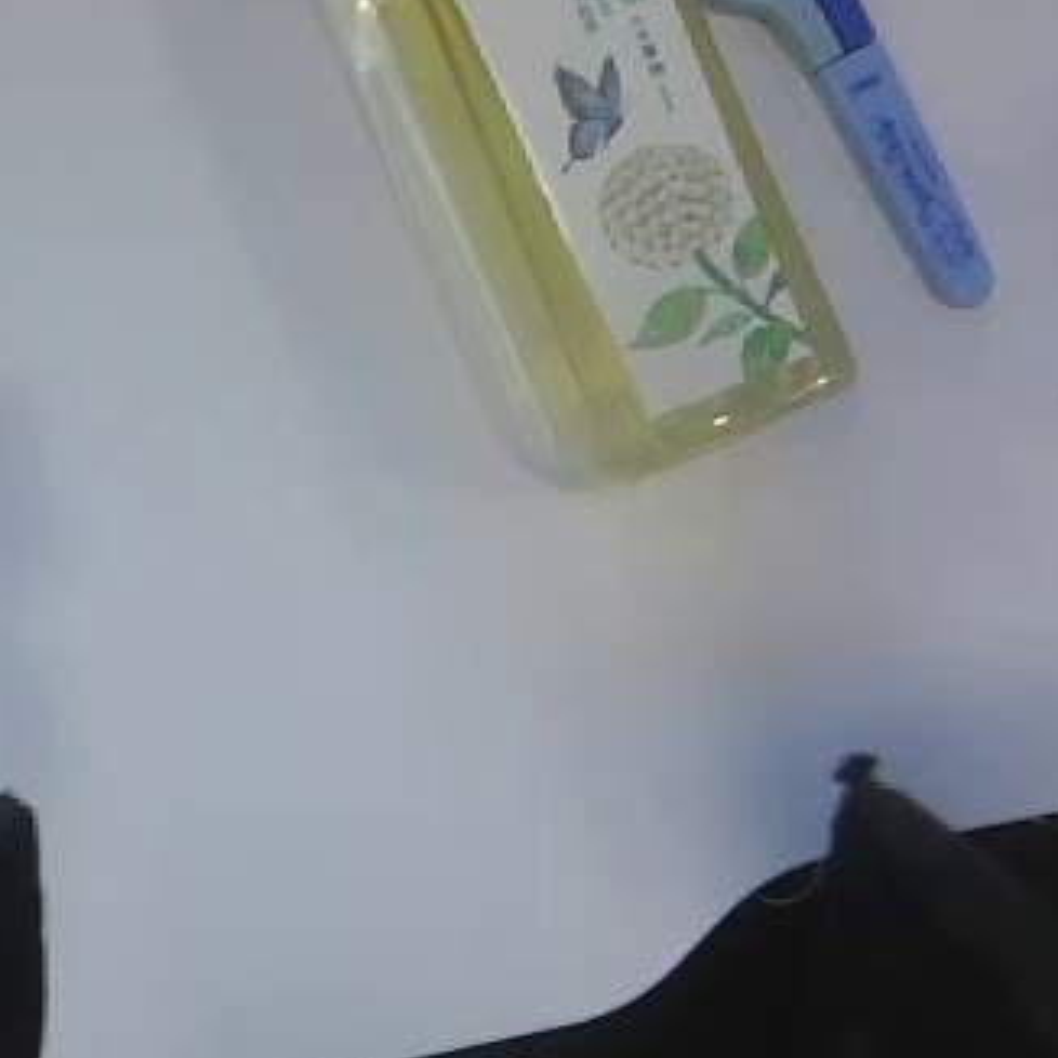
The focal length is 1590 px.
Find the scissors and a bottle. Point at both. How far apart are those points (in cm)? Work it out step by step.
Scissors: pixel (809, 1), depth ~ 39.4 cm
Bottle: pixel (631, 232), depth ~ 32.6 cm
Offset in the image plane ~ 8.6 cm
Depth offset = 39.4 - 32.6 = 6.8 cm
Total distance = sqrt(offset in the image plane**2 + depth offset**2) = sqrt(8.6**2 + 6.8**2) = 11.0 cm
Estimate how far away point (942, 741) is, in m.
0.39
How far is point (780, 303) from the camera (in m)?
0.33
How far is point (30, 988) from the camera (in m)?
0.12
